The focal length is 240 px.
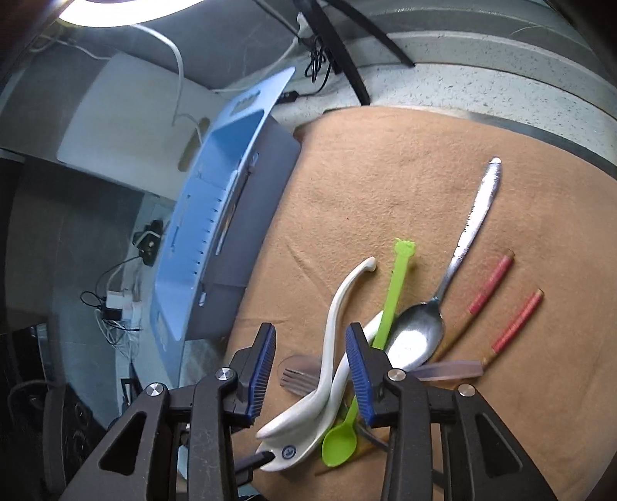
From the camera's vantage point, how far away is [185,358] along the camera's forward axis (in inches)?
13.93

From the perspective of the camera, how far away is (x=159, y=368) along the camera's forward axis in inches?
17.81

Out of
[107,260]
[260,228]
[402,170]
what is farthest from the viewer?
[107,260]

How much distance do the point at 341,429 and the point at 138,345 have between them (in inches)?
27.73

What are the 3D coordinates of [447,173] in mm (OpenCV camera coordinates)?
(97, -67, 139)

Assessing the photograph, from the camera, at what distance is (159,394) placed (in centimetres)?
6.1

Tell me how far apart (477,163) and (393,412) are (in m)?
0.163

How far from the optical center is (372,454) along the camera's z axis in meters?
0.132

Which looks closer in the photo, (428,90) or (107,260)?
(428,90)

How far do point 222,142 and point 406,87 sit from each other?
27.4 centimetres

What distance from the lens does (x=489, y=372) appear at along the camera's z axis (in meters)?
0.104

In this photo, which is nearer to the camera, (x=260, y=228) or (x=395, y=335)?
(x=395, y=335)

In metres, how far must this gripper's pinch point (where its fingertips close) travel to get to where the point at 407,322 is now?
0.061

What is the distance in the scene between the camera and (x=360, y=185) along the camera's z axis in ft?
0.587

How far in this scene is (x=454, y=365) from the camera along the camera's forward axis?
0.385 feet

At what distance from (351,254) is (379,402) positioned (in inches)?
4.79

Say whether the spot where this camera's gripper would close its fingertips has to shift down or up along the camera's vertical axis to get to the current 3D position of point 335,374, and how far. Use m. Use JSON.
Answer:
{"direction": "down", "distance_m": 0.037}

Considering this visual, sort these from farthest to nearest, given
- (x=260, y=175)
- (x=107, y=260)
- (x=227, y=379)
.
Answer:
(x=107, y=260)
(x=260, y=175)
(x=227, y=379)

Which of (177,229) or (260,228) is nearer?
(260,228)

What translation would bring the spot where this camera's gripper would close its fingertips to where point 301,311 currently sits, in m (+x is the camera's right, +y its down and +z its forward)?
(-0.008, -0.001, 0.063)

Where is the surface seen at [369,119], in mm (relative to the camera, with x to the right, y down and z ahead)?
(53, -134, 180)

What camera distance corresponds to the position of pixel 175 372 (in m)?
0.215

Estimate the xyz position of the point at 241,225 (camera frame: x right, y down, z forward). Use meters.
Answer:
(-0.066, -0.042, 0.221)

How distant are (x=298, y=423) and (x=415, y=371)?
90 mm

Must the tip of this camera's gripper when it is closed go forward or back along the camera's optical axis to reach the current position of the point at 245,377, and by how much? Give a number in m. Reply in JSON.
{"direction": "back", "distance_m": 0.052}

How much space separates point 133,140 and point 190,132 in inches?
5.35

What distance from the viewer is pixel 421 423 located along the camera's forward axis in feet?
0.171
